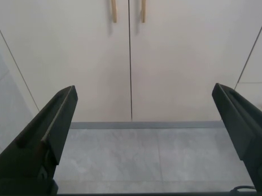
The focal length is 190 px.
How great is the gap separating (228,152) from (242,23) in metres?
0.59

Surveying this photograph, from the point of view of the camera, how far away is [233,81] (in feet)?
2.30

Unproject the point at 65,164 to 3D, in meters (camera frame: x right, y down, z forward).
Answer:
(-0.302, 0.307, 0.839)

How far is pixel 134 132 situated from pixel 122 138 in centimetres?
7.3

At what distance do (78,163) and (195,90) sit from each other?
0.61 metres

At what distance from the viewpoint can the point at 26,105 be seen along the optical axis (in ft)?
2.51

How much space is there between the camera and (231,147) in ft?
2.88

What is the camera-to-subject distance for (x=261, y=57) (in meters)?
0.63

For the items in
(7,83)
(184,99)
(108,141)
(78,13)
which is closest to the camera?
(78,13)

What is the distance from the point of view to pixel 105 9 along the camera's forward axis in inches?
20.29

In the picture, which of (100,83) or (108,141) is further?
(108,141)

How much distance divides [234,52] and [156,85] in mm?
291

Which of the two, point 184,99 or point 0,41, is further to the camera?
point 184,99

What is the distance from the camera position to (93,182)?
0.78 metres

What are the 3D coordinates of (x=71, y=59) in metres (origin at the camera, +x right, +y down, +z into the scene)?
(-0.201, -0.132, 0.626)

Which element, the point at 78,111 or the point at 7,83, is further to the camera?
the point at 78,111

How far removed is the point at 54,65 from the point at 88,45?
6.04 inches

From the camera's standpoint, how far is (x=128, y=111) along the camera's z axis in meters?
0.82

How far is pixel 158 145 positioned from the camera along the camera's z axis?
35.59 inches

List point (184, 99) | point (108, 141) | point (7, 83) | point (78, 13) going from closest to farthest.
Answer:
point (78, 13)
point (7, 83)
point (184, 99)
point (108, 141)

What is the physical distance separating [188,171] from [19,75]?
31.02 inches

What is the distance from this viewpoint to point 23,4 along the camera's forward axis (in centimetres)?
50.4

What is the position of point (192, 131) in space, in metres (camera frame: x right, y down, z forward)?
(0.319, 0.177, 0.951)
